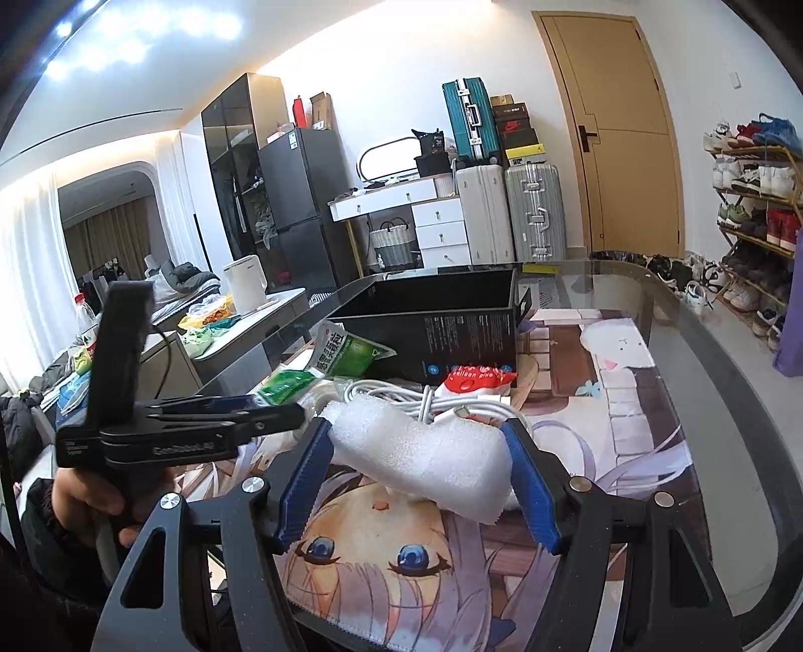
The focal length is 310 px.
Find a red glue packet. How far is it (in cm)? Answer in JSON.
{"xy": [464, 379], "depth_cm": 24.6}
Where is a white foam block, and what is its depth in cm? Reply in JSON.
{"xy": [455, 463], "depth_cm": 9.9}
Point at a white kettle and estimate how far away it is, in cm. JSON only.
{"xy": [246, 277], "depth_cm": 109.1}
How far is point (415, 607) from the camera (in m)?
0.11
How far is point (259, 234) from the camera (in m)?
2.54
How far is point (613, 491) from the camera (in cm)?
14.5
